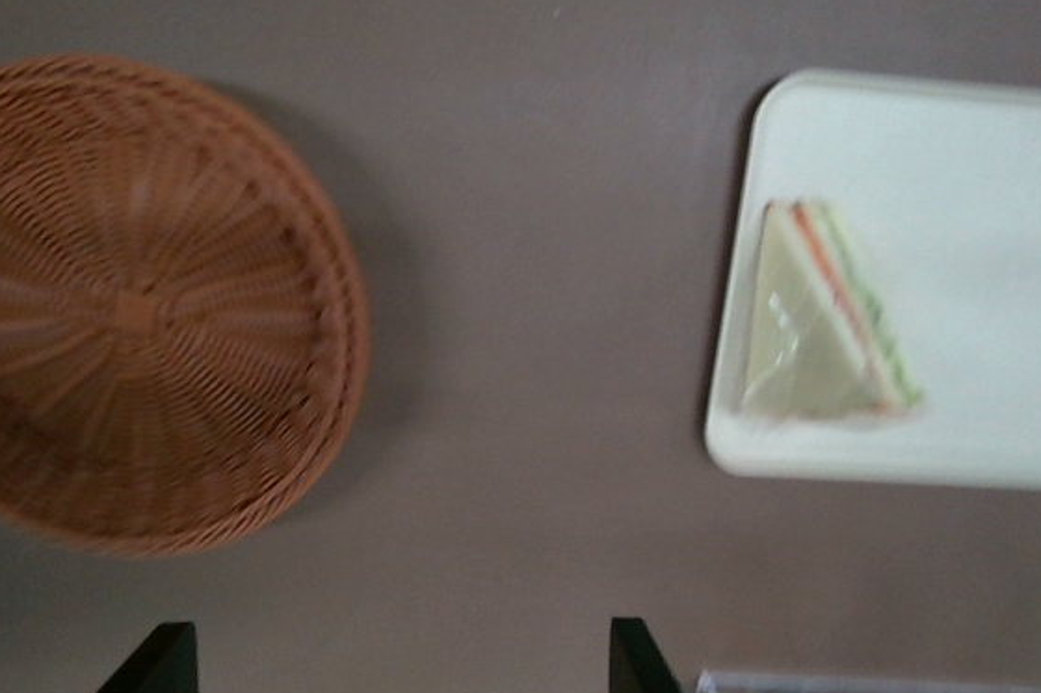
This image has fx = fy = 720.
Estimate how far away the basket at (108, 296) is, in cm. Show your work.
True span ≈ 28.6 cm
Edge pixels: (137, 65), (137, 550)
Span in the image = 550 - 65 = 485 px
Distance from the camera = focal length × true span / span in the image = 720 × 28.6 / 485 = 42.5 cm
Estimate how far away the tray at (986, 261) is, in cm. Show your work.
True span ≈ 27.5 cm
Edge pixels: (898, 481), (916, 80)
Span in the image = √((916 - 898)² + (481 - 80)²) = 401 px
Distance from the camera = focal length × true span / span in the image = 720 × 27.5 / 401 = 49.4 cm
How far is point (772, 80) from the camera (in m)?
0.448
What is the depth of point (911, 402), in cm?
49.3
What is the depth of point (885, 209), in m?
0.469
